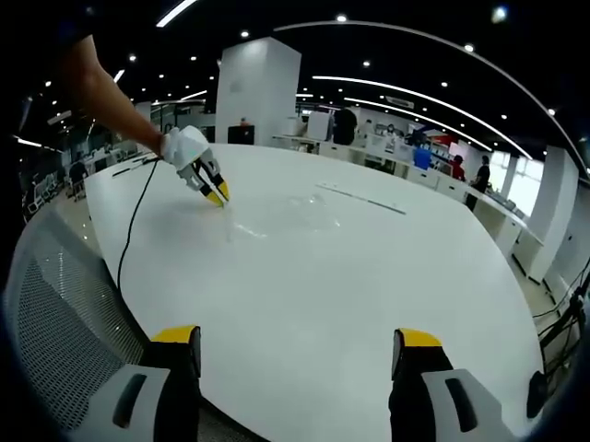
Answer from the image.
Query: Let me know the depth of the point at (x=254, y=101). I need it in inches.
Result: About 80.9 in
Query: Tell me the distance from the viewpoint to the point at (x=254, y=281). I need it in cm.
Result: About 24.5 cm
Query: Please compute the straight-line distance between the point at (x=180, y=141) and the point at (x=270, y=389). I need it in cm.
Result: About 36.5 cm
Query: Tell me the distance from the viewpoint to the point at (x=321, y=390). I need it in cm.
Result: About 13.4 cm
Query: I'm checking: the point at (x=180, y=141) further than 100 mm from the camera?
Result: Yes
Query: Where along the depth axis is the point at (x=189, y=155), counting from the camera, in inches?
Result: About 11.0 in
